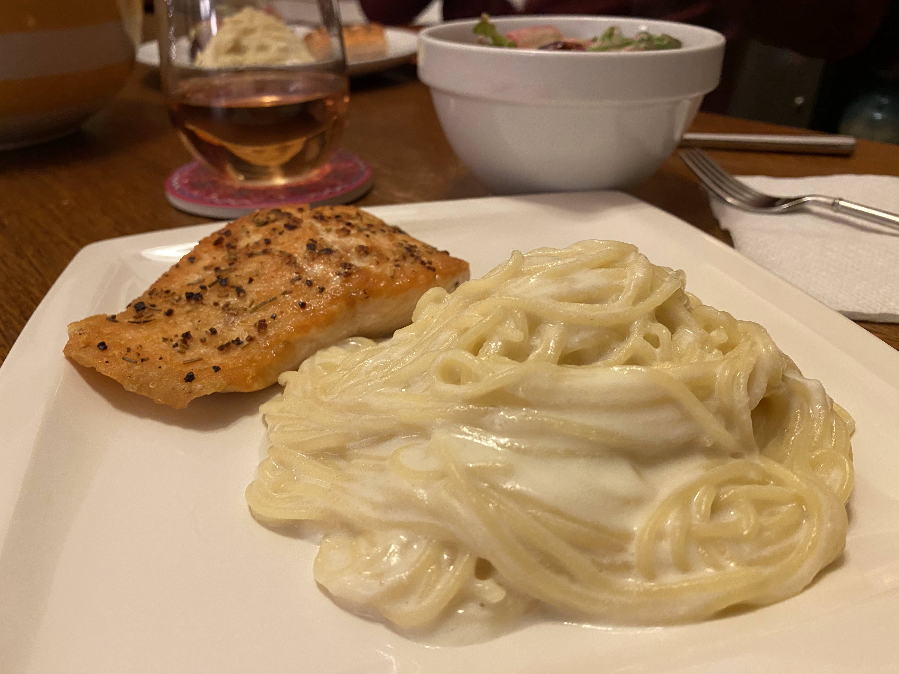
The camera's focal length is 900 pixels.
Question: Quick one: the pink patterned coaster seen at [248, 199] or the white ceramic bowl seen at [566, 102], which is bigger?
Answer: The white ceramic bowl is larger.

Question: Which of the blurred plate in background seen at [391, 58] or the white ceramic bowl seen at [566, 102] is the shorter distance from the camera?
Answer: I'd say the white ceramic bowl.

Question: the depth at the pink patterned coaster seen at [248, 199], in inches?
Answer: Roughly 17.9 inches from the viewpoint.

